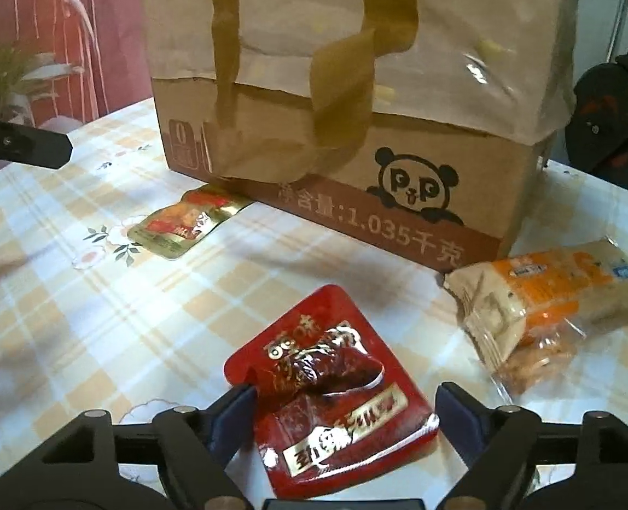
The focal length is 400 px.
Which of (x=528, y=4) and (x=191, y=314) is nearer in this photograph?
(x=528, y=4)

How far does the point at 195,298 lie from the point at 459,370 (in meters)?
0.142

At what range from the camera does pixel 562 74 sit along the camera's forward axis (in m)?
0.157

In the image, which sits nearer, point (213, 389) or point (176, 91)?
point (213, 389)

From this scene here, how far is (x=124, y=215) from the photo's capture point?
0.981 ft

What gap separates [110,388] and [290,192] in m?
0.162

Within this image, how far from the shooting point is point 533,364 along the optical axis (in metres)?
0.148

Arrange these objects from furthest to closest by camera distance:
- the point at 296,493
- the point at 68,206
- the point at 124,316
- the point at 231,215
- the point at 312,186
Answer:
1. the point at 68,206
2. the point at 231,215
3. the point at 312,186
4. the point at 124,316
5. the point at 296,493

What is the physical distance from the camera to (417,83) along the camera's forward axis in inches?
6.70

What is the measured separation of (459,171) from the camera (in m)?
0.183

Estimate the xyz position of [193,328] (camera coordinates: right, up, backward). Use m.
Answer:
(-0.062, -0.037, -0.200)

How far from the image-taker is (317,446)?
119 millimetres

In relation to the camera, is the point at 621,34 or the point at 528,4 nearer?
the point at 528,4

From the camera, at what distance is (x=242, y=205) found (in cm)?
28.9

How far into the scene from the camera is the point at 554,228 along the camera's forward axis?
25.7 cm

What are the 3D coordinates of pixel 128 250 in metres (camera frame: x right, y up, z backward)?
(-0.126, 0.005, -0.259)

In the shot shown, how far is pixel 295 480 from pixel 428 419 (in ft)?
0.155

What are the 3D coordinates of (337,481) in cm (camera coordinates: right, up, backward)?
(0.7, -7.1, -11.4)

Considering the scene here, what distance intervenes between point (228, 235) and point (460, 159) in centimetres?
15.4

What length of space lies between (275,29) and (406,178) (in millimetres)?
110

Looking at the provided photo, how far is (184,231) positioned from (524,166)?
0.211 m

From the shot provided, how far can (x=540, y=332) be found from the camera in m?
0.160

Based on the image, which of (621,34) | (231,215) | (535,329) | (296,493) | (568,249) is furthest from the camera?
(621,34)
